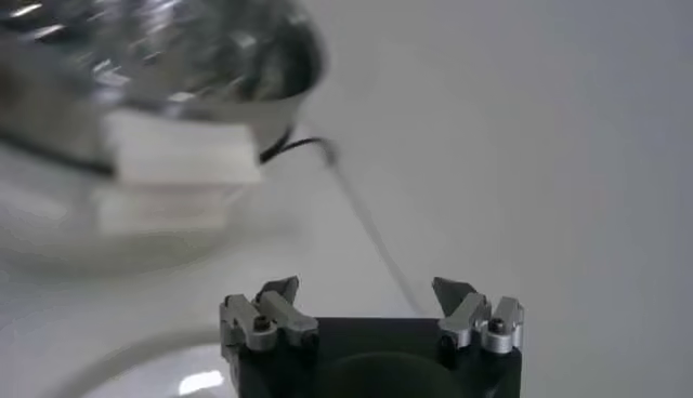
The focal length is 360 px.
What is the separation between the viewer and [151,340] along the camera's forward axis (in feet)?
0.924

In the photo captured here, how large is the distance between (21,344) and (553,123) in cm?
50.6

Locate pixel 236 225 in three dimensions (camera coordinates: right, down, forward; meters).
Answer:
(-0.121, 0.026, 0.376)

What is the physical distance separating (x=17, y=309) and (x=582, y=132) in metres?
0.511

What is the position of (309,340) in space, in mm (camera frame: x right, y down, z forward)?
(-17, 56, 142)

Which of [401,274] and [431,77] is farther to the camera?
[431,77]

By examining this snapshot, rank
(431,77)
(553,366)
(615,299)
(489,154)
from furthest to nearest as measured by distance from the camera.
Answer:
(431,77) → (489,154) → (553,366) → (615,299)

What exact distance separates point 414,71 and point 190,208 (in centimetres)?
36.2

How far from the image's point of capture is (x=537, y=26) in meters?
0.399

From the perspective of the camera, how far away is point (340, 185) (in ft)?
1.570

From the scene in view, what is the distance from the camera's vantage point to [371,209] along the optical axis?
48.6 centimetres

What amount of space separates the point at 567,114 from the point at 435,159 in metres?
0.183

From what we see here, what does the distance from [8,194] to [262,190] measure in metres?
0.218

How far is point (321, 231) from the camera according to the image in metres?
0.426

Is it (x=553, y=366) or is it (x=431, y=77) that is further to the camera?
(x=431, y=77)

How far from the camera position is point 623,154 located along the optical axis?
327 mm

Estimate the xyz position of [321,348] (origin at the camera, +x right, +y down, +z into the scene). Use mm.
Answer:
(-12, 60, 144)

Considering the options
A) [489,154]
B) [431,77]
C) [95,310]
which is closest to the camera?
[95,310]

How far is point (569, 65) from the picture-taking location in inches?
14.52

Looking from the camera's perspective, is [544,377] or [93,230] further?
[544,377]

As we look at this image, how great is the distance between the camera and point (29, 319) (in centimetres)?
25.9

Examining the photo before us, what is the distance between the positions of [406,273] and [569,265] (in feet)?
0.601

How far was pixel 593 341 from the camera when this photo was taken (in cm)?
34.2
